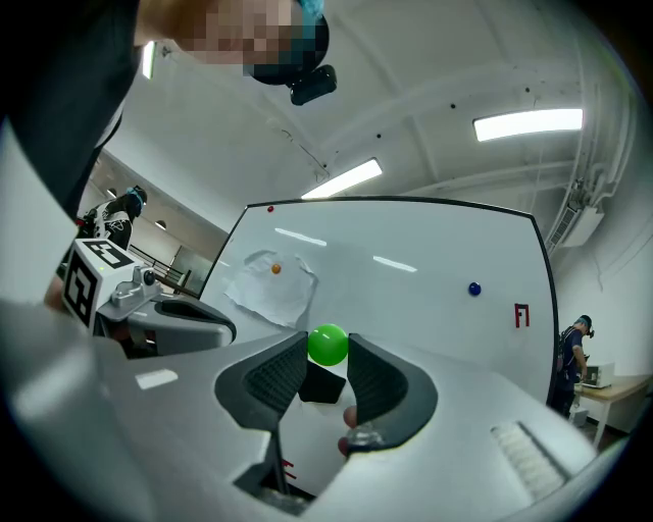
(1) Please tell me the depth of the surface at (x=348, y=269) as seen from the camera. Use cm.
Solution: 39.1 cm.
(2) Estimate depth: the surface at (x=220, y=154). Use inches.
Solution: 75.3 in.
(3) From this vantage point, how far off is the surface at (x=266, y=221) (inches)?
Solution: 23.9 in.
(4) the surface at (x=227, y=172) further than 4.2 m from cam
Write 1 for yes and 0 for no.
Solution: 0
